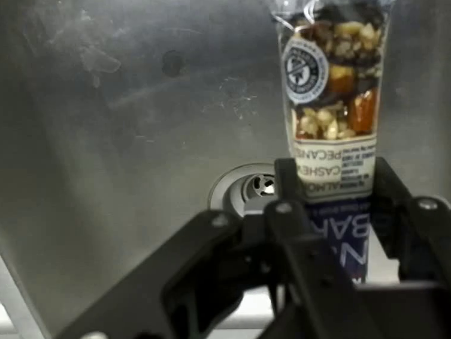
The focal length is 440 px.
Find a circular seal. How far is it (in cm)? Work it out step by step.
Location: (304, 61)
Opposite edges: (305, 39), (305, 102)
Size in the image = 102 - 39 = 63 px
True size: about 1.9 cm
Depth = focal length * true size / size in the image = 440 * 1.9 / 63 = 13.3 cm
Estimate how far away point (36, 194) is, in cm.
37.5
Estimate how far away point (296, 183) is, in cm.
14.6
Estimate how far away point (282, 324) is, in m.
0.084
